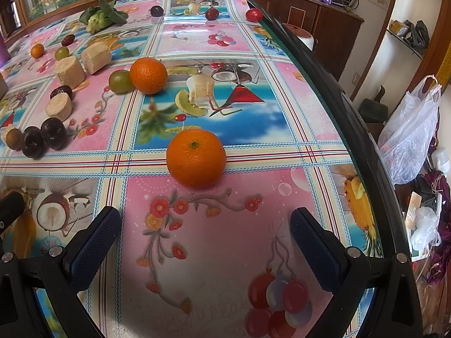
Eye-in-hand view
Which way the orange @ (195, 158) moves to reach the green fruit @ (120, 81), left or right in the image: left.
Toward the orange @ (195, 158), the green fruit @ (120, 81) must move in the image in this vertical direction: down.
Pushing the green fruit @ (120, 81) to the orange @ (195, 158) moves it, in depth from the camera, closer
